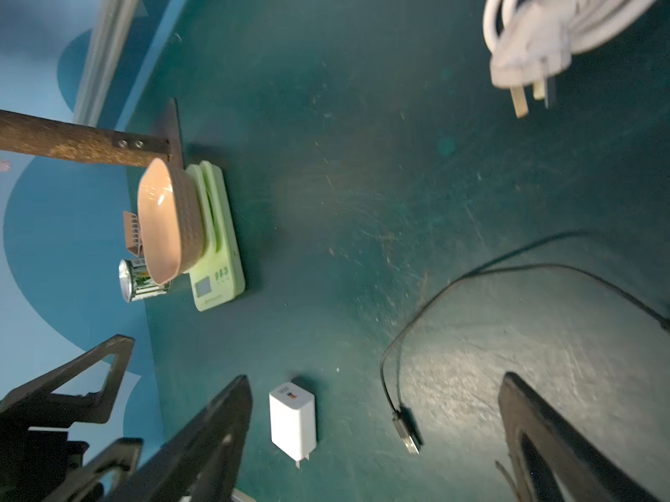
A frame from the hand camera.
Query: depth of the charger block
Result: About 29.1 centimeters.
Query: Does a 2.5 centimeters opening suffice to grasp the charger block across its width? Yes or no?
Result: No.
